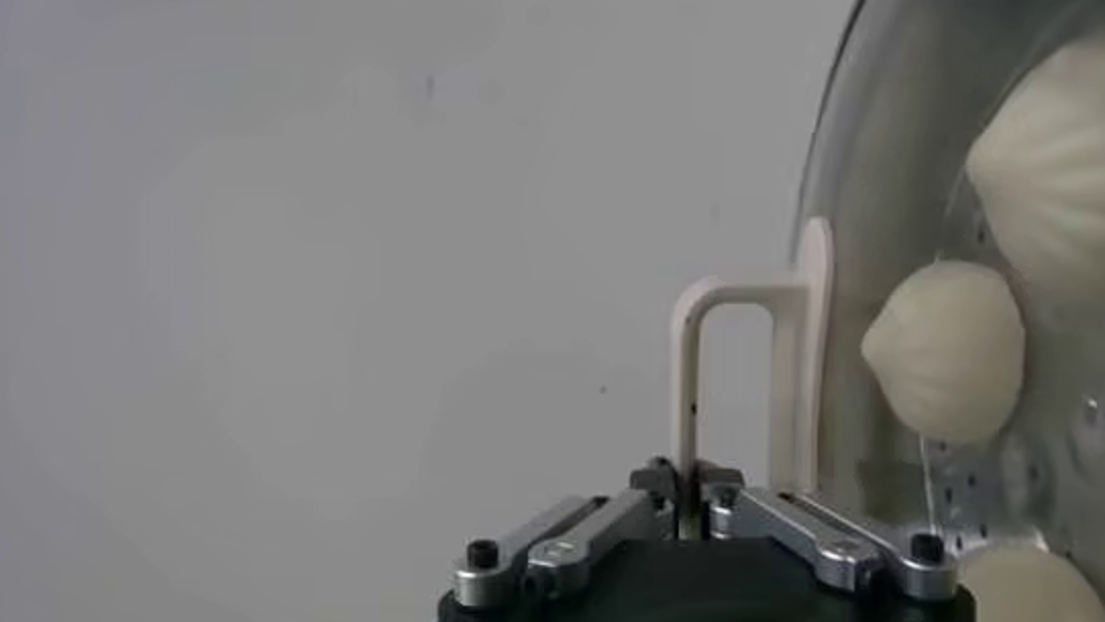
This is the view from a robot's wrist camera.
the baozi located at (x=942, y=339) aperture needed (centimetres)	6.2
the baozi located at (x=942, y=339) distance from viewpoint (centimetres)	26.5
